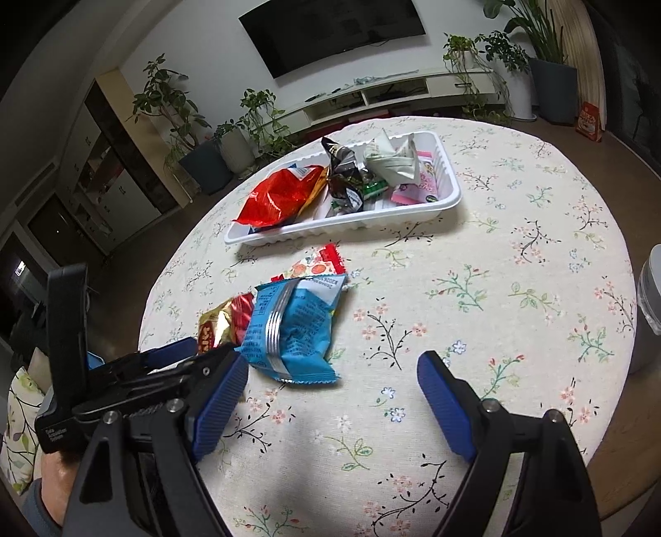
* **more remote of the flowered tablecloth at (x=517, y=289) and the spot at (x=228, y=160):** The spot at (x=228, y=160)
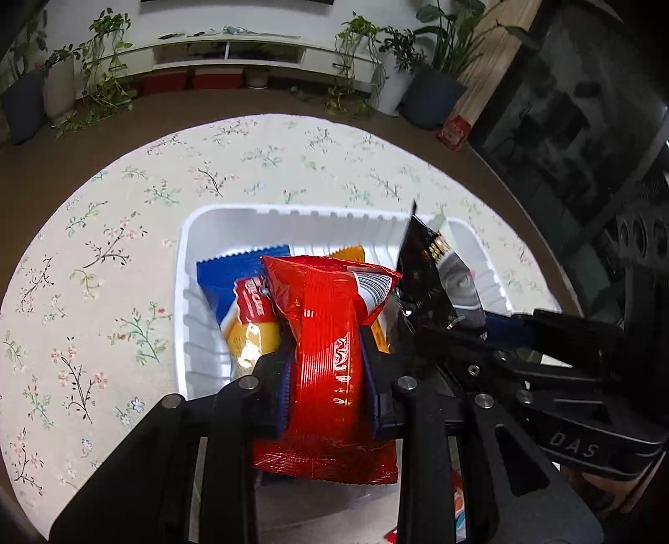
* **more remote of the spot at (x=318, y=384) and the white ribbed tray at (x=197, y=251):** The white ribbed tray at (x=197, y=251)
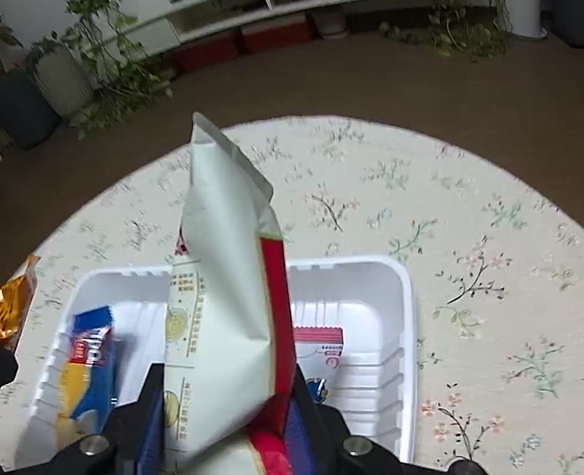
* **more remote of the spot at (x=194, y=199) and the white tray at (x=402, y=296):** The white tray at (x=402, y=296)
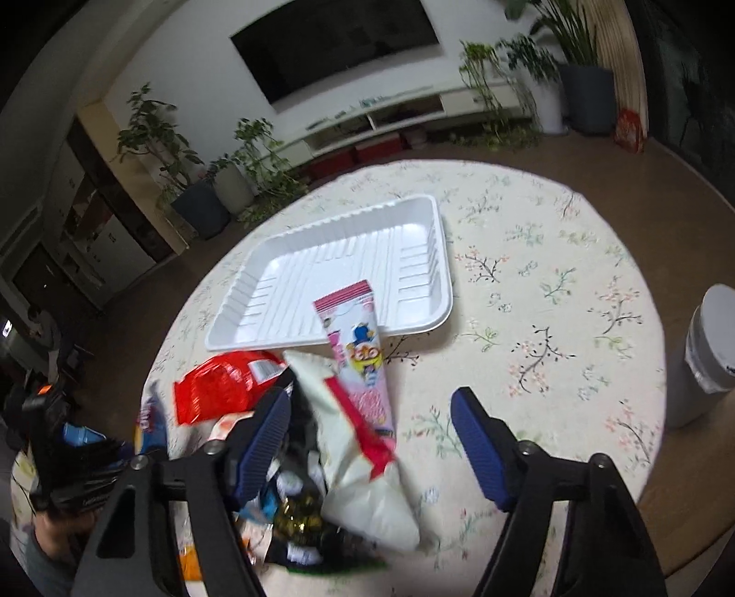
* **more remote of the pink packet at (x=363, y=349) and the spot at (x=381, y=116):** The spot at (x=381, y=116)
